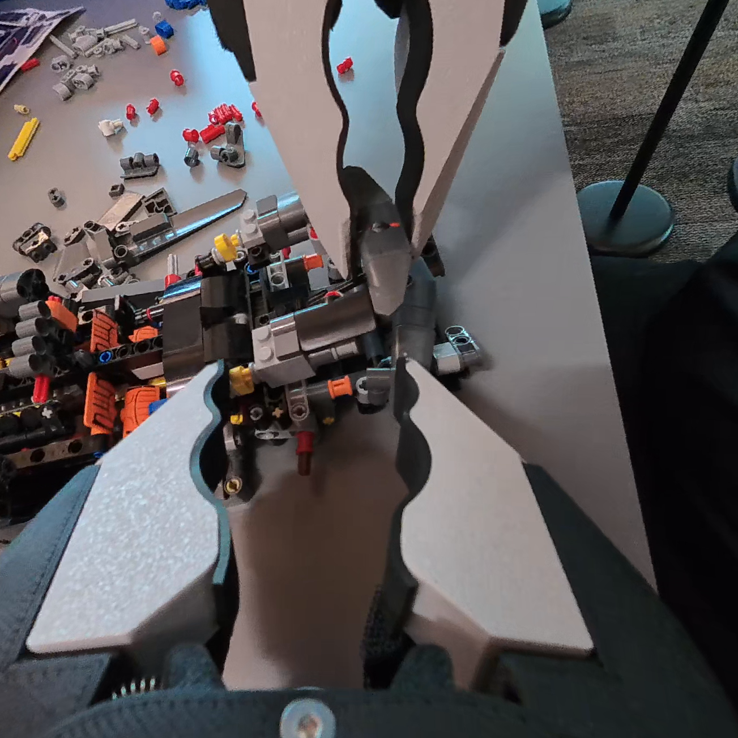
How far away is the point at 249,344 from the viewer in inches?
6.52

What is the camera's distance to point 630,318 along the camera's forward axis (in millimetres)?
385

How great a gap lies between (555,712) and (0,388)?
0.679ft

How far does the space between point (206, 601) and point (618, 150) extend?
5.154ft

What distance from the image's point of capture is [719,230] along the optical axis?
1.191 m

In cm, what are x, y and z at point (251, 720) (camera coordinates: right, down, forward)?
(-1.3, 3.8, 4.5)

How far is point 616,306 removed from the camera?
404 mm

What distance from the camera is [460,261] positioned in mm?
225

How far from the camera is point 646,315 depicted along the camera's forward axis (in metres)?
0.384

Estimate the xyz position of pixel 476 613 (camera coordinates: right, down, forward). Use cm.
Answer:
(1.5, 3.5, 6.4)

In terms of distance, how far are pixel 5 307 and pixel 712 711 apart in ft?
0.809

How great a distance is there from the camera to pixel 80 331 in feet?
0.597

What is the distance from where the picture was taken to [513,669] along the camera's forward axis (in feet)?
0.188

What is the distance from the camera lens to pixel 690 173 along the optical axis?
1.291 m

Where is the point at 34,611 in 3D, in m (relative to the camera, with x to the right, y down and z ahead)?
(-0.047, 0.035, 0.056)
